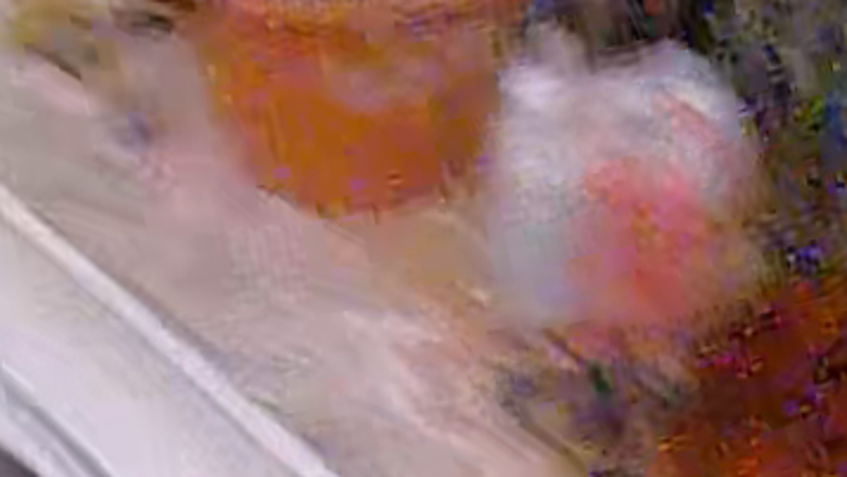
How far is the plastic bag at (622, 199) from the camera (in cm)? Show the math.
Edges: (555, 29), (555, 329)
True size ≈ 16.6 cm
Size in the image = 329 - 29 = 300 px
Focal length ≈ 1460 px
Distance from the camera = focal length · true size / size in the image = 1460 · 16.6 / 300 = 80.8 cm
